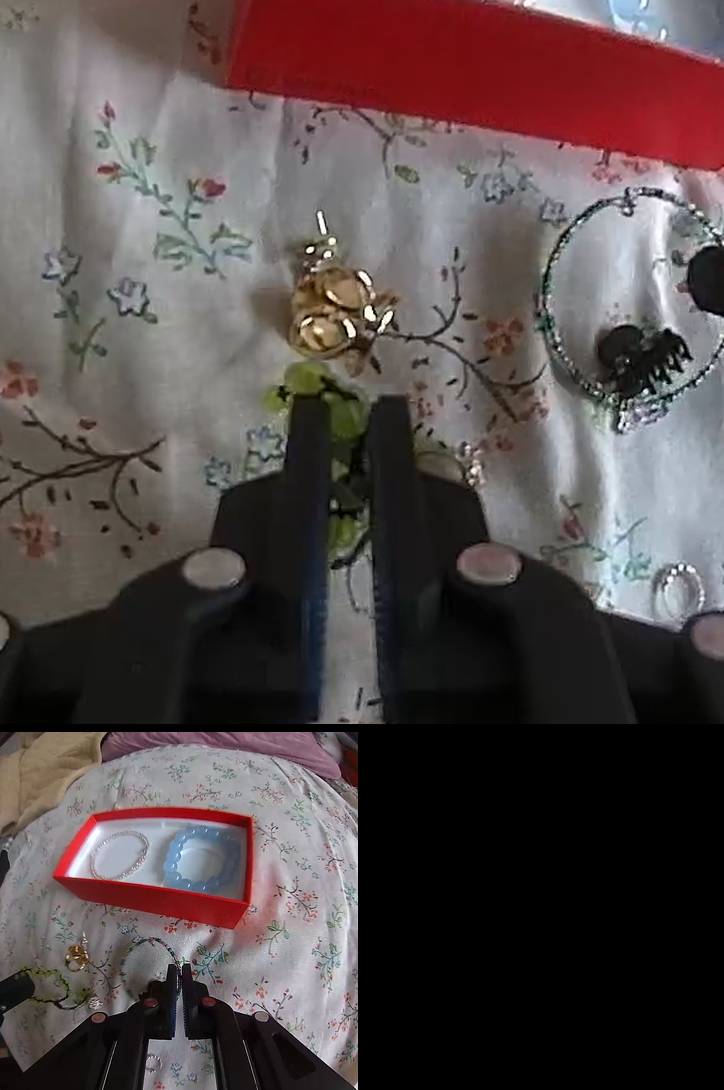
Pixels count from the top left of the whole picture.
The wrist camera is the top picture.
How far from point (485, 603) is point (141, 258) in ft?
0.417

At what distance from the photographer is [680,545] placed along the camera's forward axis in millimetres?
210

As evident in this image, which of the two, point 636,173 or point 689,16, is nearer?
point 689,16

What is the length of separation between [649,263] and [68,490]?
17.8cm

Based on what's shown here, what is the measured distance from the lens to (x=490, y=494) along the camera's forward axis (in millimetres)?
196

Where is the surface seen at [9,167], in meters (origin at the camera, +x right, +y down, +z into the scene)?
(-0.087, -0.045, 0.168)

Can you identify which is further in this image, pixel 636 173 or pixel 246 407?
pixel 636 173

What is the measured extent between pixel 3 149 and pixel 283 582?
5.46 inches

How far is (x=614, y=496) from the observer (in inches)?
8.11

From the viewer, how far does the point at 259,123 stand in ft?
0.654

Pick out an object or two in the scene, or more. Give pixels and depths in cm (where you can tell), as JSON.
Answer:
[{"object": "gold earring", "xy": [332, 311], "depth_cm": 18.8}, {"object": "silver ring", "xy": [680, 585]}, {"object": "thin multicoloured bead bracelet", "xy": [638, 304]}, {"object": "red box", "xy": [500, 69], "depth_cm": 18.8}]

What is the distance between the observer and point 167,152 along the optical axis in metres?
0.190

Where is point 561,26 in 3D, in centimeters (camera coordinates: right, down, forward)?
(5.0, -8.1, 16.9)

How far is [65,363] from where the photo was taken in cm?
16.5

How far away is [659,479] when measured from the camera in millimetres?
213

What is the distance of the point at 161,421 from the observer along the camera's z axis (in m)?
0.170

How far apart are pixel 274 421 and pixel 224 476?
0.019m

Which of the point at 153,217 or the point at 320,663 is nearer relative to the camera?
the point at 320,663
